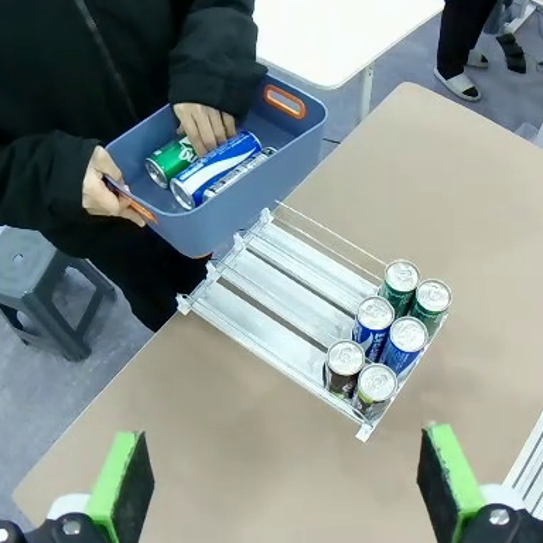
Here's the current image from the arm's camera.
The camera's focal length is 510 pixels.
For the dark can at pixel column 345, row 359 to have a smaller x coordinate than the blue can at pixel column 188, row 187, which way must the x-axis increase across the image: left or right?
[A] left
[B] right
-> [A]
A mislabeled point sits on the dark can at pixel column 345, row 359 although it was supposed to mark the blue can at pixel column 188, row 187. Is the mistake an offset to the right or left?
[A] right
[B] left
-> [A]
In pixel coordinates where y counts downward from the top row, which of the blue can at pixel column 188, row 187 or the dark can at pixel column 345, row 359 has the smaller y value?
[A] the blue can
[B] the dark can
-> [A]
